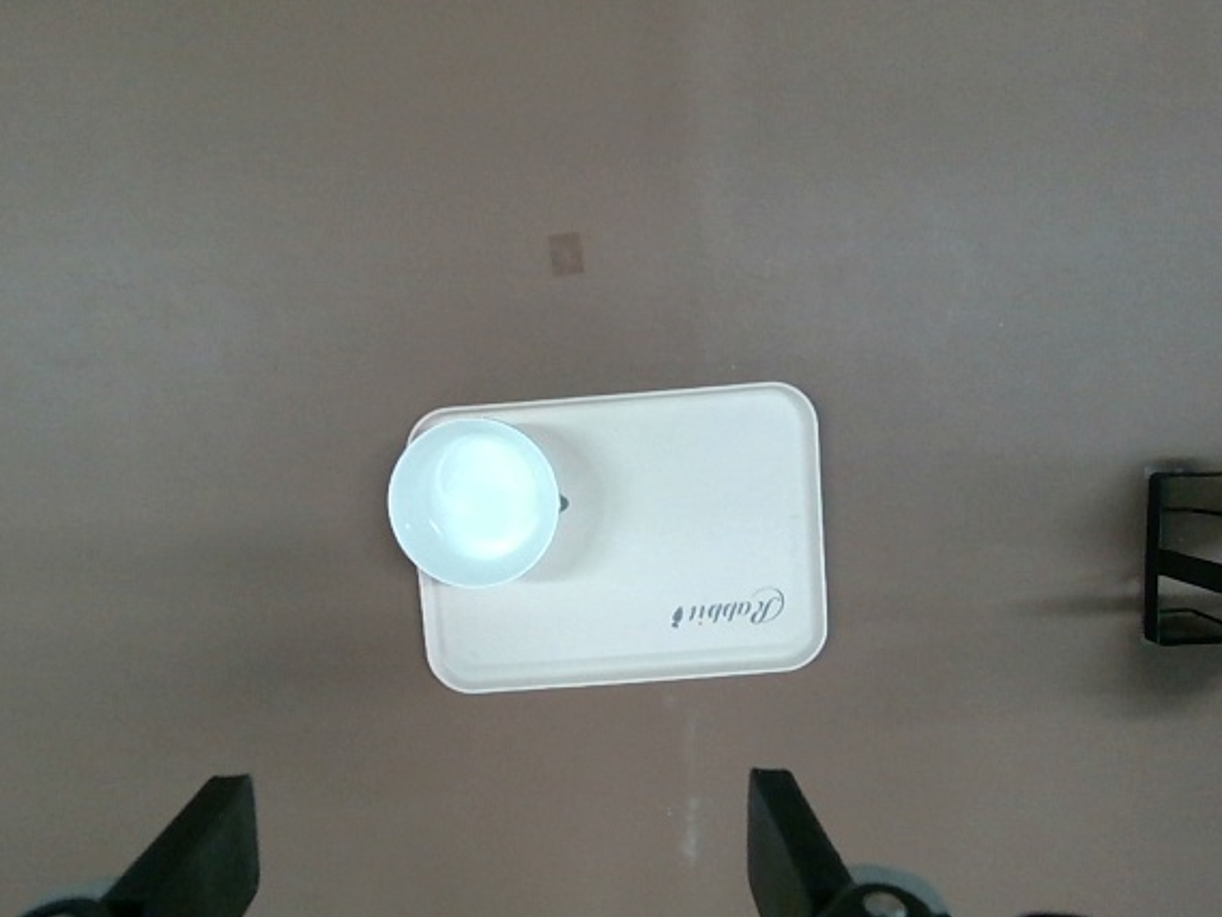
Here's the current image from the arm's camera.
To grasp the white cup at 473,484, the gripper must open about 11.9 cm.
